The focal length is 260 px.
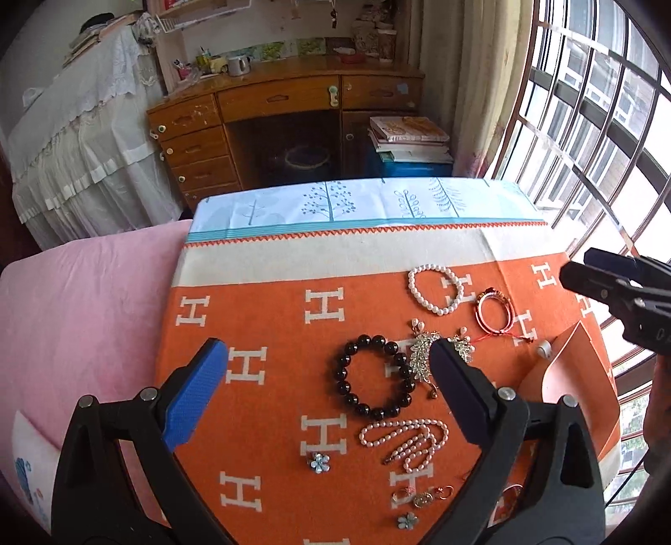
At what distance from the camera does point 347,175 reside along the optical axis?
1156 mm

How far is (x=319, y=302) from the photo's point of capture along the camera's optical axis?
0.978ft

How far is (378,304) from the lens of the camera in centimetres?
29.2

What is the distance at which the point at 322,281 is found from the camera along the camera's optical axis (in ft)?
1.032

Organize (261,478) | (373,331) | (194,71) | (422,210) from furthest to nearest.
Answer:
(194,71) > (422,210) > (373,331) > (261,478)

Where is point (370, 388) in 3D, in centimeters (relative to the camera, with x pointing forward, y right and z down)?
(23.7, 4.2, 12.7)

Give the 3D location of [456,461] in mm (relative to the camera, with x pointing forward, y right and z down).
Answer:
(178, 130, 201)

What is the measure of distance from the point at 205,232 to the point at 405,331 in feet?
1.074

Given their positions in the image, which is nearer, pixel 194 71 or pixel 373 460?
pixel 373 460

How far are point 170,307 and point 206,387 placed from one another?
269 mm

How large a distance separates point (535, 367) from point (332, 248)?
305 millimetres

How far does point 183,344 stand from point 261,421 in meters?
0.134

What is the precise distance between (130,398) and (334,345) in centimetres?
42.2

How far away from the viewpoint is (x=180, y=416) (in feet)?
0.206

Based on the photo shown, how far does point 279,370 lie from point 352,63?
119.1cm

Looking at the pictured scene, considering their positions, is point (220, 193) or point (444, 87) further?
point (220, 193)

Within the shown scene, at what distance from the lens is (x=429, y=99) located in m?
0.851

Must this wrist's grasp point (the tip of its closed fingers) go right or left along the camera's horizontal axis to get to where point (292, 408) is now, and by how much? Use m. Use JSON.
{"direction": "left", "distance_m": 0.037}

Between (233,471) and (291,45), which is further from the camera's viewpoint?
(291,45)

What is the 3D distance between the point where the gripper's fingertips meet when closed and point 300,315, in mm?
163

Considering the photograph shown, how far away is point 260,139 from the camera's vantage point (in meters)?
1.153

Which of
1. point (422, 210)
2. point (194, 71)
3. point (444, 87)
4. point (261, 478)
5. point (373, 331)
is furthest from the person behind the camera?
point (194, 71)

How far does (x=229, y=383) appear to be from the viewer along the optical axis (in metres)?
0.242

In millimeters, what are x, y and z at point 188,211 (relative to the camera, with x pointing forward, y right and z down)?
(1282, -789, -289)

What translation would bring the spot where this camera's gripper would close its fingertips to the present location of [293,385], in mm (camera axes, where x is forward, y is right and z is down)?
(111, -36, 91)

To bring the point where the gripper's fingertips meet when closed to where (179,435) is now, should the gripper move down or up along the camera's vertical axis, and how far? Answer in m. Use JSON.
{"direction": "down", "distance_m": 0.022}

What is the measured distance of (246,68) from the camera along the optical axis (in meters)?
0.845
